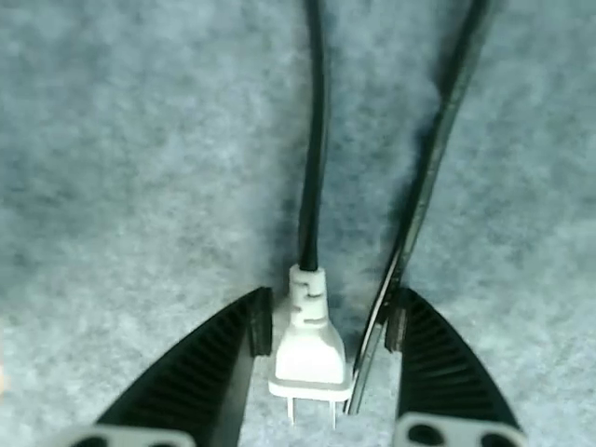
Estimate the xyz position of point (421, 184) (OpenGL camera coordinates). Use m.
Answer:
(0.032, 0.011, -0.118)

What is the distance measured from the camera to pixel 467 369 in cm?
9.3

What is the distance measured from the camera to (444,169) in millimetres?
117

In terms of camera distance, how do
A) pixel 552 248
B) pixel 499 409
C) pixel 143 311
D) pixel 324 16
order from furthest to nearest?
1. pixel 143 311
2. pixel 552 248
3. pixel 324 16
4. pixel 499 409

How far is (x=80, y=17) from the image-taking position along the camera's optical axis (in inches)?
4.25

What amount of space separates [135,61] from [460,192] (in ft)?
0.314

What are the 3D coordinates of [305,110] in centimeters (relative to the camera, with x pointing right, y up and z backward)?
(-0.1, 3.1, -11.4)

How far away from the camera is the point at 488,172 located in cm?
11.7

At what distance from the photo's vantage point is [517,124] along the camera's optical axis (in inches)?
4.39

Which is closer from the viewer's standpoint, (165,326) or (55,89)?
(55,89)

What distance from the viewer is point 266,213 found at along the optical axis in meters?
0.127

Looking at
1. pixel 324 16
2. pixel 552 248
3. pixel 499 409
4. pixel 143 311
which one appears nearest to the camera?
pixel 499 409

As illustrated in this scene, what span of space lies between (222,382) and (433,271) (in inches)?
2.88

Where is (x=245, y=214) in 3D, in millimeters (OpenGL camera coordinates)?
(-19, 3, -128)

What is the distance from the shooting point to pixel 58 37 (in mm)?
110

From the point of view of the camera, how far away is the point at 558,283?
0.424 ft

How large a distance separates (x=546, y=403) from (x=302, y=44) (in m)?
0.145

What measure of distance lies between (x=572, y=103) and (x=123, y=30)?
11.7cm

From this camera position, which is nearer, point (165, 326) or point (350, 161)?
point (350, 161)

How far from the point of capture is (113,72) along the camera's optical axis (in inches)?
4.45

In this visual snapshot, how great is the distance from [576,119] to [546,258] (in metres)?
0.041

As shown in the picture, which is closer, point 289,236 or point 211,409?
point 211,409

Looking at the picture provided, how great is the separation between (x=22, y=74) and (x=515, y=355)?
0.565 ft
